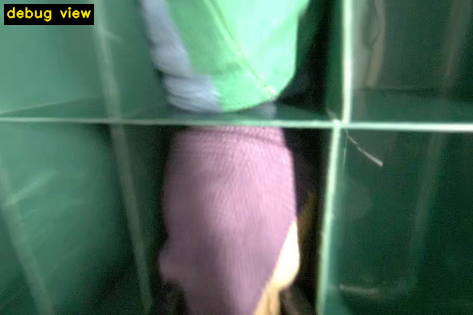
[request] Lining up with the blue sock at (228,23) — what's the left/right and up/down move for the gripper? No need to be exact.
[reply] Left 0 millimeters and up 88 millimeters
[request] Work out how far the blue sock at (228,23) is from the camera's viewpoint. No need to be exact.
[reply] Approximately 63 millimeters
